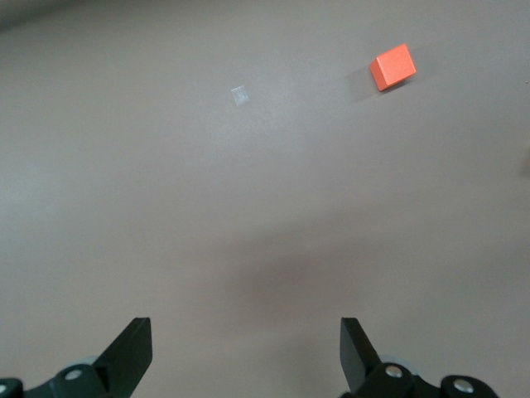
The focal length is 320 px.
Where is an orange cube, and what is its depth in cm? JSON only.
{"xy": [392, 67], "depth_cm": 51.3}
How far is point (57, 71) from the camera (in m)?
0.584
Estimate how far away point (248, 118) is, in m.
0.577
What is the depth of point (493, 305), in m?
0.597
